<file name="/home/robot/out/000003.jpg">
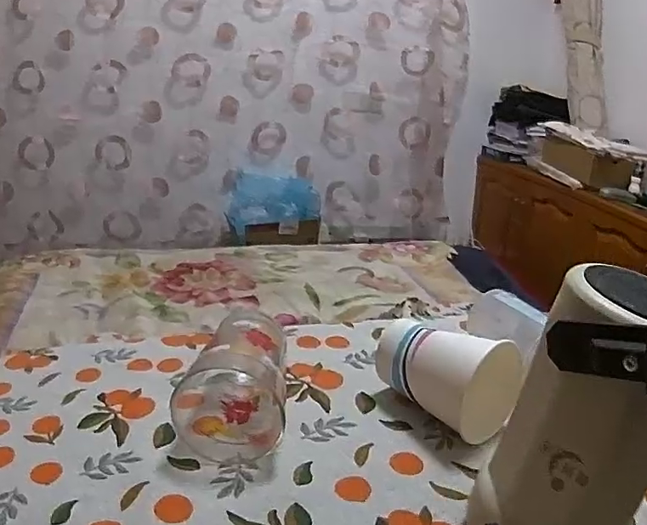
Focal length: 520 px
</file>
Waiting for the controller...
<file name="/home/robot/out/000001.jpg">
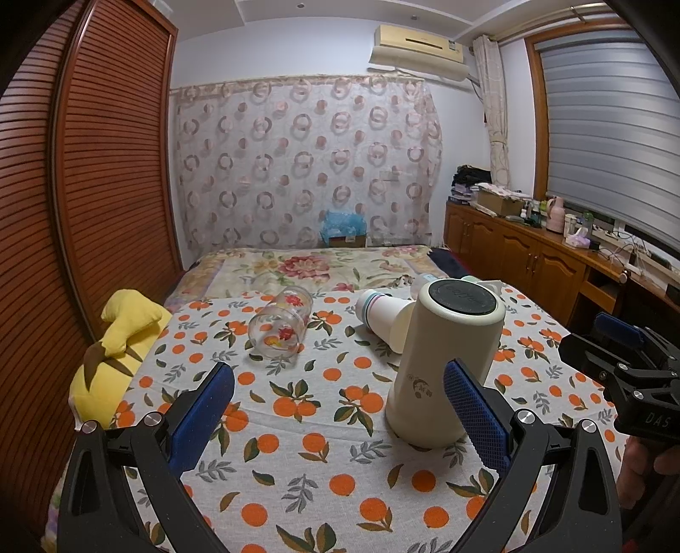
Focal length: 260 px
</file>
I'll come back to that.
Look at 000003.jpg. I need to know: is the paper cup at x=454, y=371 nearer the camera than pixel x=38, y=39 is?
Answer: yes
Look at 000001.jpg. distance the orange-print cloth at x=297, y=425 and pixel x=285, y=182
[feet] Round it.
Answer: 7ft
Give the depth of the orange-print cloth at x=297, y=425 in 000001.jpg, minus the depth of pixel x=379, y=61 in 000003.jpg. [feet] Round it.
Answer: -6ft
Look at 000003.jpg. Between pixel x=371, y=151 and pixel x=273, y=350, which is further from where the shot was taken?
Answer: pixel x=371, y=151
